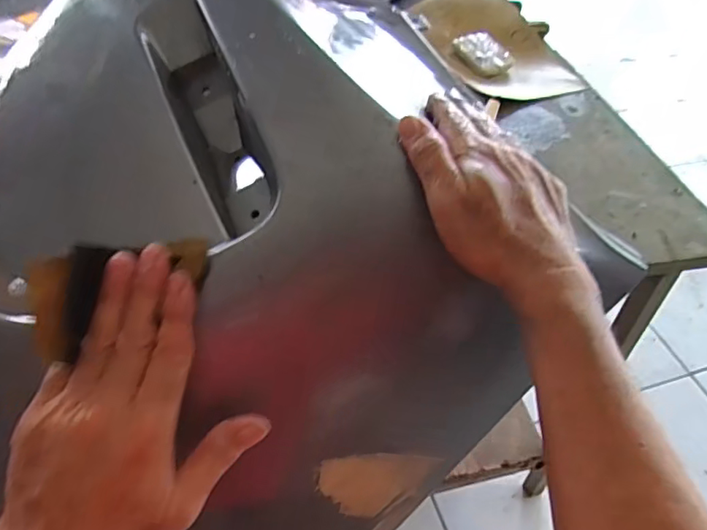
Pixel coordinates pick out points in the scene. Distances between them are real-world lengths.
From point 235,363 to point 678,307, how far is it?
118.8 centimetres

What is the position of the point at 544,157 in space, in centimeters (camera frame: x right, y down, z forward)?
(18.5, -10.4, 53.2)

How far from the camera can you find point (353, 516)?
0.42 m

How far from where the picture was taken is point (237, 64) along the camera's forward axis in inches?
15.87

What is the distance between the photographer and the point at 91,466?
300 millimetres

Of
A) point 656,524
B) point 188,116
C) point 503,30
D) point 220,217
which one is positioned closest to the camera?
point 656,524

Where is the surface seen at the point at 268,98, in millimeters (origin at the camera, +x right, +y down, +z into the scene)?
(-58, -114, 384)

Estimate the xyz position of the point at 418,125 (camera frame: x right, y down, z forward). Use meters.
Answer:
(0.042, -0.089, 0.351)

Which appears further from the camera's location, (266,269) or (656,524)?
(266,269)

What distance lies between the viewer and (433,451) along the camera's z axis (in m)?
0.42

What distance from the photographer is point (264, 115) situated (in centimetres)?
37.7

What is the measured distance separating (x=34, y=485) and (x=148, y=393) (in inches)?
2.81

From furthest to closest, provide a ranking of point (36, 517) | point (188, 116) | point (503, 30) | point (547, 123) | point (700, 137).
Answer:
1. point (700, 137)
2. point (503, 30)
3. point (547, 123)
4. point (188, 116)
5. point (36, 517)

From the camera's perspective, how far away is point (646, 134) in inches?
71.60

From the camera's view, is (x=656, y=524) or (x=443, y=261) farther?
(x=443, y=261)

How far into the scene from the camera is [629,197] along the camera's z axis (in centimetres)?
49.7

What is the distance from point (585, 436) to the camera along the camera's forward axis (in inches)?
10.76

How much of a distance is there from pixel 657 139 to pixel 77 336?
1.92 meters

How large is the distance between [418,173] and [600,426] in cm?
17.5

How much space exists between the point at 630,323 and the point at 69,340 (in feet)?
1.75

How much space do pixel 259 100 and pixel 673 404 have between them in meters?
1.03

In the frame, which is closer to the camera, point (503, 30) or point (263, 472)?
point (263, 472)

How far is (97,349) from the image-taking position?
0.33 meters
